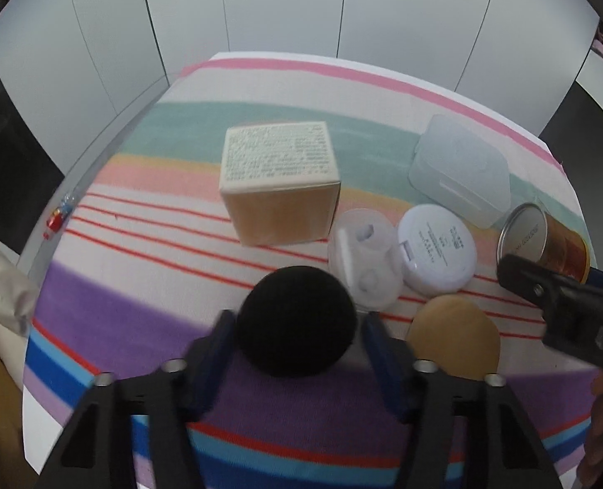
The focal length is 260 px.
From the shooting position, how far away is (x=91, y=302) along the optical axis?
121 mm

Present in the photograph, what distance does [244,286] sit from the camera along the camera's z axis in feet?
0.434

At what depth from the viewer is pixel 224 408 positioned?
0.103m

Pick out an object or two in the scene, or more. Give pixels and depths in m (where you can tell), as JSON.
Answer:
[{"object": "flat translucent lidded box", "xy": [462, 170], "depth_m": 0.147}, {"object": "tan printed box", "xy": [281, 183], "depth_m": 0.100}, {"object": "black foam ball", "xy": [297, 320], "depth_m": 0.105}, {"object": "striped cloth", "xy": [134, 324], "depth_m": 0.118}, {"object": "clear round case", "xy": [362, 257]}, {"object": "white compact", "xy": [437, 249], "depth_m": 0.129}]

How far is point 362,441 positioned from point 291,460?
0.120 ft

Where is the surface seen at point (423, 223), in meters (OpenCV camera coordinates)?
(0.071, -0.012, 0.136)

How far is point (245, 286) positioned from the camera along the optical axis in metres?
0.133

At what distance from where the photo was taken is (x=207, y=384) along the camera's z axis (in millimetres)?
71

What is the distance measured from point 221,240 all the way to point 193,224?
23 millimetres

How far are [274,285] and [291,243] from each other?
0.123 ft

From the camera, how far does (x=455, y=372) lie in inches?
3.87

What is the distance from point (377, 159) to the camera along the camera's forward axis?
0.180 meters

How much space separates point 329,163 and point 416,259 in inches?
2.68

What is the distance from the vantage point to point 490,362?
99mm

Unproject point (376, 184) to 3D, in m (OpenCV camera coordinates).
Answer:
(0.052, -0.042, 0.168)

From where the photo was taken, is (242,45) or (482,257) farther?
(242,45)

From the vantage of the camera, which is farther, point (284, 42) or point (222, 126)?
point (284, 42)

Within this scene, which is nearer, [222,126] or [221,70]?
[222,126]
